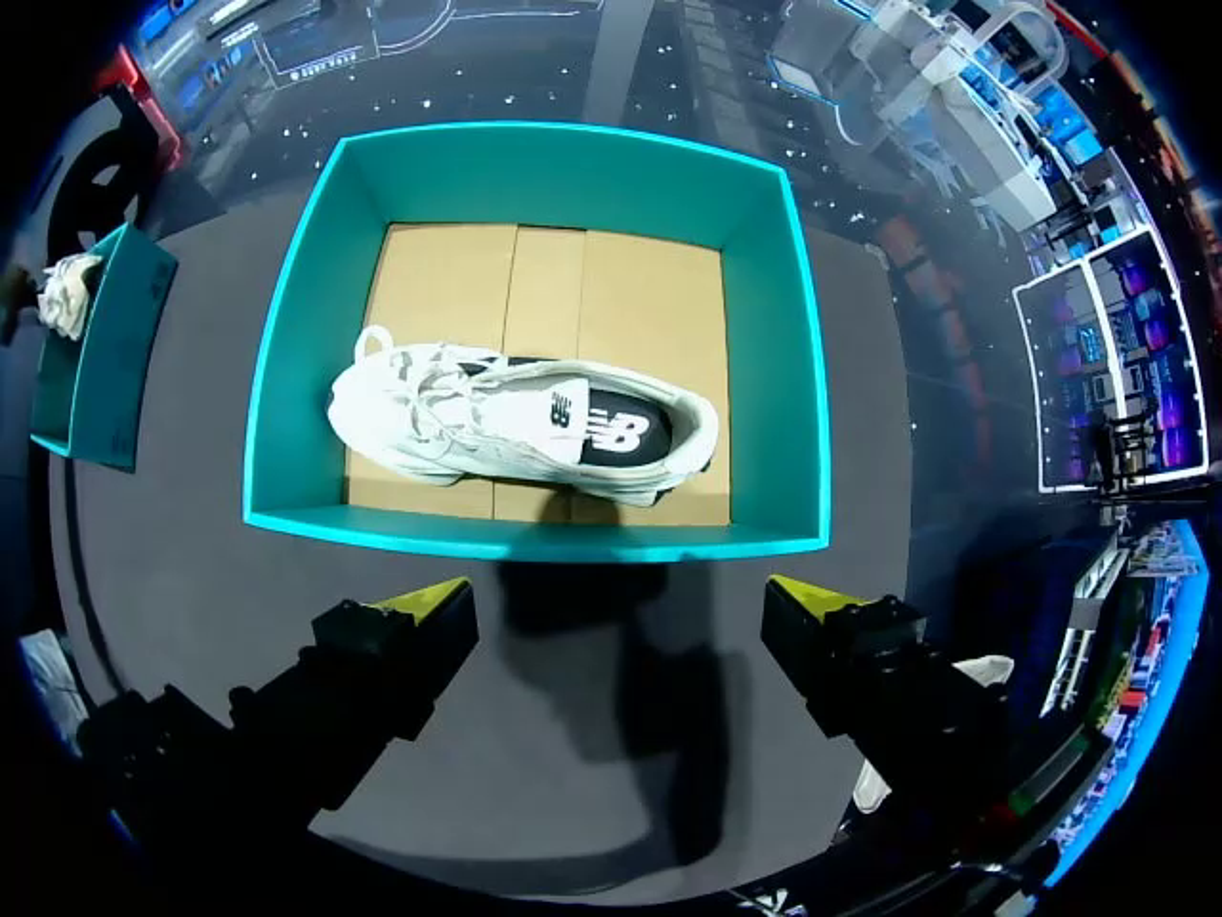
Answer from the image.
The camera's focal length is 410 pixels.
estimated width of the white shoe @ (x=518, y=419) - 7 cm
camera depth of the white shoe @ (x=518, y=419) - 24 cm
